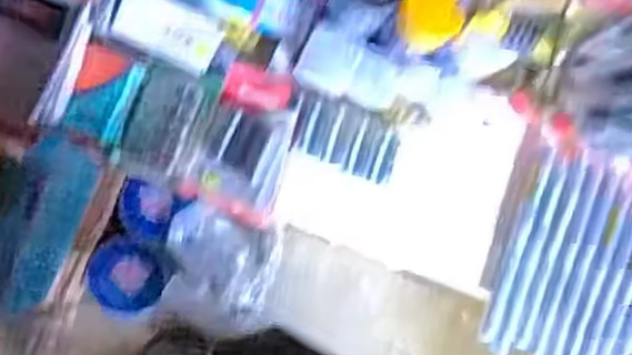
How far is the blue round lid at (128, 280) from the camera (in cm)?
126.6
